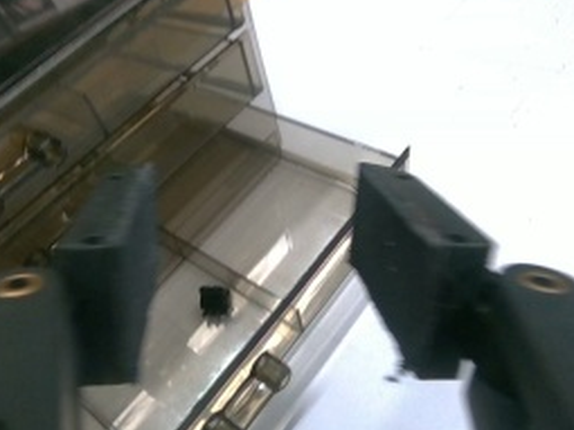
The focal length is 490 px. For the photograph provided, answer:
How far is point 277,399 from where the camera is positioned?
17.2cm

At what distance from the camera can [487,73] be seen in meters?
0.271

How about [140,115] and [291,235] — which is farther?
[291,235]

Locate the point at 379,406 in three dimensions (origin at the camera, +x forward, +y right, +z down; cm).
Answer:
(16.6, 3.1, 6.4)

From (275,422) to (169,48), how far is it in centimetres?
14.2

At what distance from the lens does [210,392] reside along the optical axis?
0.146m

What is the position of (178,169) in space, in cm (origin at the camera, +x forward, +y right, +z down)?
(20.9, -4.7, -1.9)

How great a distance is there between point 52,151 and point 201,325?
3.54 inches

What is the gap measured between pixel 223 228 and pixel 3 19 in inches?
5.83

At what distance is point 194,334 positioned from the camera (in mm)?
194

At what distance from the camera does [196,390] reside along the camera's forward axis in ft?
0.586

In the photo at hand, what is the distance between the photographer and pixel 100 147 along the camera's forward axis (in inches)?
6.70

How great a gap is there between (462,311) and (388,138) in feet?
0.578

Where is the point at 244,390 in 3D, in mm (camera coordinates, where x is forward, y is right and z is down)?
(160, -14, 58)

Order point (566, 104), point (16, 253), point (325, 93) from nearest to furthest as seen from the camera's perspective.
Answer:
1. point (16, 253)
2. point (566, 104)
3. point (325, 93)

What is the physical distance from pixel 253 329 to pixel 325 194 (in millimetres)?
75

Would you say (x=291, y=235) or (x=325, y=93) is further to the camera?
(x=325, y=93)

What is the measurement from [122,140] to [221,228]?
6.8 centimetres

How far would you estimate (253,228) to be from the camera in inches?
8.86

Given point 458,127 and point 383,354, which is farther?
point 458,127

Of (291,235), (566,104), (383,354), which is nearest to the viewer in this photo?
(383,354)

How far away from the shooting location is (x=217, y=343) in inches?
7.47

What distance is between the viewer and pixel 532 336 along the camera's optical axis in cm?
6.9
